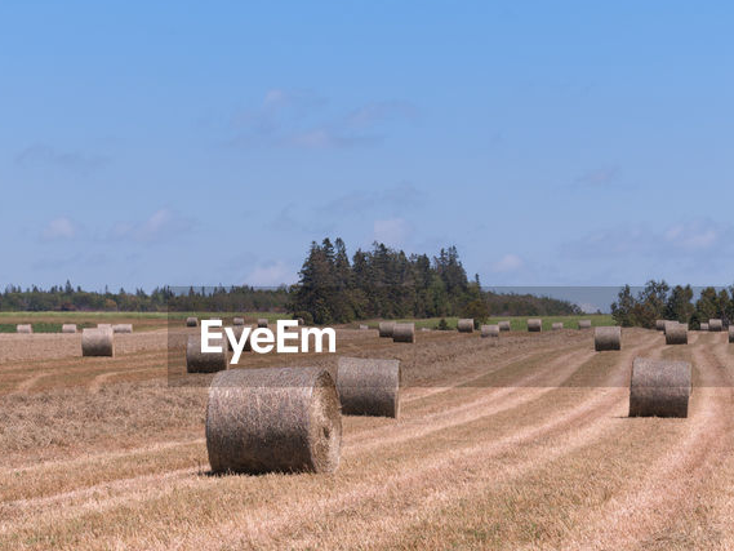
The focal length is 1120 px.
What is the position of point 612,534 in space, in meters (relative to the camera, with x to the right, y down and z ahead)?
(2.61, 2.76, 11.65)

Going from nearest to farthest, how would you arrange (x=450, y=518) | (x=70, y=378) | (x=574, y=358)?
(x=450, y=518) → (x=70, y=378) → (x=574, y=358)

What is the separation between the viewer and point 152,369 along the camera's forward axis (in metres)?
46.7

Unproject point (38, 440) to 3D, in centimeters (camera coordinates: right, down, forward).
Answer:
(-644, 325, 2208)

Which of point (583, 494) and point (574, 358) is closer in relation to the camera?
point (583, 494)

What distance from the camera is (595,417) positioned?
2801cm

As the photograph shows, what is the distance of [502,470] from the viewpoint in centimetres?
1707

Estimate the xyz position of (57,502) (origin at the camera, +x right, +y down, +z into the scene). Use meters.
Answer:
(-3.93, 2.89, 14.24)

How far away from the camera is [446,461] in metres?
18.3

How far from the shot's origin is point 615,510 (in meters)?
13.2

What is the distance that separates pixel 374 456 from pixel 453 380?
25306mm

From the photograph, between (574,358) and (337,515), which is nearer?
(337,515)

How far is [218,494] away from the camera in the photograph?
1471 cm

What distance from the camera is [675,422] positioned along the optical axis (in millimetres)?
26516

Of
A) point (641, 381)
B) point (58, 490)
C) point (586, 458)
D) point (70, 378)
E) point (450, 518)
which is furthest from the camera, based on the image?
point (70, 378)

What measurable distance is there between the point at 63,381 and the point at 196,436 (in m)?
18.3

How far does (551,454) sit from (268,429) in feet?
17.2

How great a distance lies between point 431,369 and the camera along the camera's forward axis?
49.8 metres

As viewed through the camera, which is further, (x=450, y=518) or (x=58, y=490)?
(x=58, y=490)

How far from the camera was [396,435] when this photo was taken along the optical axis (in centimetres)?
2395

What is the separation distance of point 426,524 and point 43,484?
6540 millimetres

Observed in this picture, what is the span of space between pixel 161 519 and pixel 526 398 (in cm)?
2387

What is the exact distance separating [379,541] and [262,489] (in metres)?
4.25
